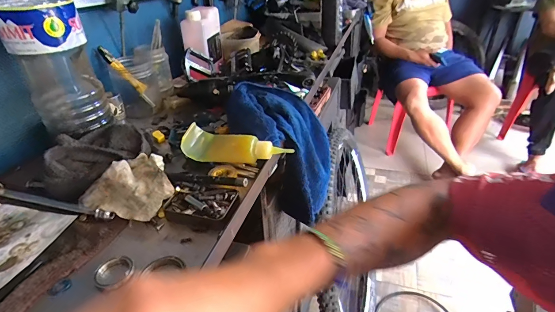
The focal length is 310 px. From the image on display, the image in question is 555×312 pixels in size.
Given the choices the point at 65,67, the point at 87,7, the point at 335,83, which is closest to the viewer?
the point at 65,67

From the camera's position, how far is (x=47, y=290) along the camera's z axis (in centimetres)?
32.1

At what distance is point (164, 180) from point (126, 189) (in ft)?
0.15

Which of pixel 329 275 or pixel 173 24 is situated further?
pixel 173 24

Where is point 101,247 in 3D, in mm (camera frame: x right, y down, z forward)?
(-207, 108, 367)

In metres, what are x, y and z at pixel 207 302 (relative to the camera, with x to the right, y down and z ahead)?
(-0.043, 0.090, 0.192)

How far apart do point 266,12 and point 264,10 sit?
0.02 m

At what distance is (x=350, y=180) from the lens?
1.35 metres

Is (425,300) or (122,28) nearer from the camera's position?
(122,28)

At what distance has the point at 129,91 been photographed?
0.67 m

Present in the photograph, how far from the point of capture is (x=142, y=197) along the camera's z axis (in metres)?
0.39

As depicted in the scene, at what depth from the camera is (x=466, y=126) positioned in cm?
224.9

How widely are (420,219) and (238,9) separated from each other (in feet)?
3.54

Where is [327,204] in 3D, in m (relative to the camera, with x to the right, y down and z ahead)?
(0.126, 0.121, 0.782)

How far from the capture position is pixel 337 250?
0.26 m

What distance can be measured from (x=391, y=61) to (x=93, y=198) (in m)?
1.93

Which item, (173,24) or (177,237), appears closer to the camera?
(177,237)

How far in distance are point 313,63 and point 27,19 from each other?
606mm

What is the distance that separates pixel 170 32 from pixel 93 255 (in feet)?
2.15

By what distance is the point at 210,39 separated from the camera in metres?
0.81

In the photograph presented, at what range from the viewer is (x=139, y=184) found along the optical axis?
0.40m

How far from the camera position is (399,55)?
1912mm

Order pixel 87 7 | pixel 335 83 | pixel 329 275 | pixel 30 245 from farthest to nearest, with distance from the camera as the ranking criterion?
pixel 335 83 → pixel 87 7 → pixel 30 245 → pixel 329 275
